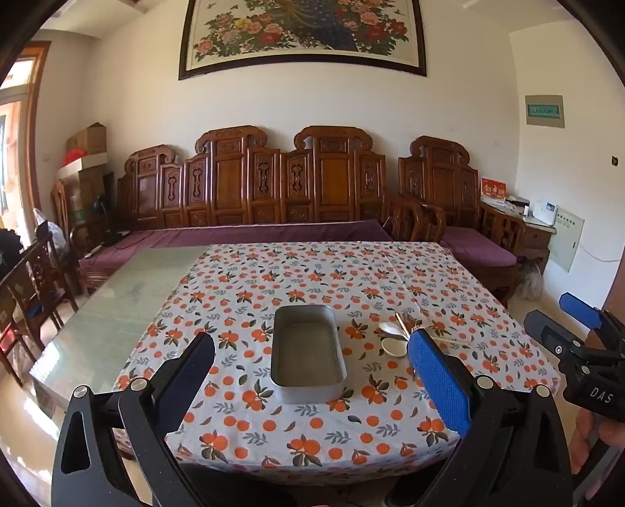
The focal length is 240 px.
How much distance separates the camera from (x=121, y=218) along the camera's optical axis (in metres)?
1.53

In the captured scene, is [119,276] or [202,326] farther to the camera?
[119,276]

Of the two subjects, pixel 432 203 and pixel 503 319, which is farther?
pixel 432 203

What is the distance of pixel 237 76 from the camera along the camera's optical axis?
129.8 centimetres

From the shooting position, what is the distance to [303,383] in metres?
0.38

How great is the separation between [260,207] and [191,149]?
716mm

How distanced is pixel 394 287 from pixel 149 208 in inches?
70.42

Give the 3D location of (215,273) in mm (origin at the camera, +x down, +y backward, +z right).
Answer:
(64, -743, -318)

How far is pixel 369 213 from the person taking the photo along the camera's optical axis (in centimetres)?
157.9

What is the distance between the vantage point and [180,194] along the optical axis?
5.015 feet

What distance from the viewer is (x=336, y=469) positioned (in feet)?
0.80

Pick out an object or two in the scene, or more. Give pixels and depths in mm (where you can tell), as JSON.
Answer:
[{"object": "carved wooden sofa", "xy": [254, 186], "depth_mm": 1534}, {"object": "glass-topped table", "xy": [108, 312]}, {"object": "orange-print tablecloth", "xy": [312, 281], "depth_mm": 705}, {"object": "empty grey metal tray", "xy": [308, 353], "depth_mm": 452}]

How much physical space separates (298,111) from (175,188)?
102.5cm

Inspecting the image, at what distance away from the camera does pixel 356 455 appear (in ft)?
0.83

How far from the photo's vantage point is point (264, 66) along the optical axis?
4.206ft

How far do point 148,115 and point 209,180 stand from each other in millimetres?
845

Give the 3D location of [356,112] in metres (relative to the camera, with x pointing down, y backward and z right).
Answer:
(-0.970, -1.436, 0.302)

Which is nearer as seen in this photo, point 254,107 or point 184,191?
point 254,107
